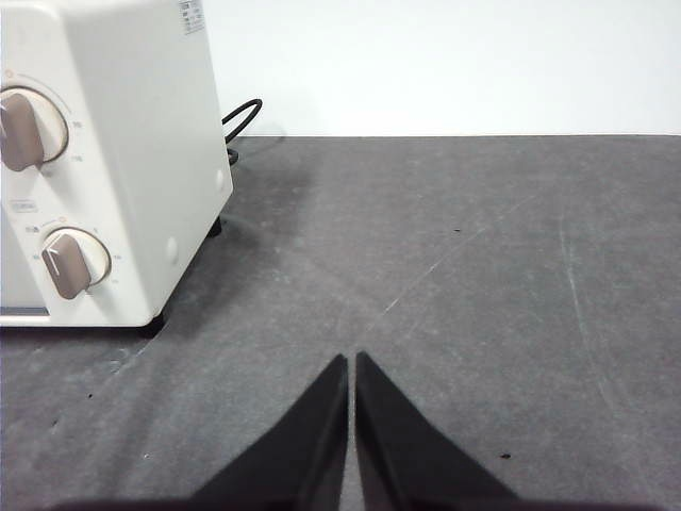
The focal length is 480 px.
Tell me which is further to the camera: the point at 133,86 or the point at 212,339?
the point at 212,339

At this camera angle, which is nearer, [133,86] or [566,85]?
[133,86]

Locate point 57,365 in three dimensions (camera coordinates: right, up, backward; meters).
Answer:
(-0.187, -0.072, -0.310)

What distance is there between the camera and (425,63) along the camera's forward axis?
64.1 centimetres

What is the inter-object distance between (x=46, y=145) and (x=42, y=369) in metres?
0.152

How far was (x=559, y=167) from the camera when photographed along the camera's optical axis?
0.585m

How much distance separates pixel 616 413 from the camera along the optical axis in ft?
0.883

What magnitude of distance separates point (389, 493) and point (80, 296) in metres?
0.268

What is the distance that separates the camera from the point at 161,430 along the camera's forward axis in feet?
0.871

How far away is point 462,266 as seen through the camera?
40.1 centimetres

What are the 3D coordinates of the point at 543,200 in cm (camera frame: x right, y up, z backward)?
(20.4, 5.6, -50.6)

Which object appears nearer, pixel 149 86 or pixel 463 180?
pixel 149 86

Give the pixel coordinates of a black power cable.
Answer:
[254,104]

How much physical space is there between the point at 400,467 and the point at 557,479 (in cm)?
20.4

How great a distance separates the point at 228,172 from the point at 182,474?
280 mm

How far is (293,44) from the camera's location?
635 mm

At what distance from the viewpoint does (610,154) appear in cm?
61.7

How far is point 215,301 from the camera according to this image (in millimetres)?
366
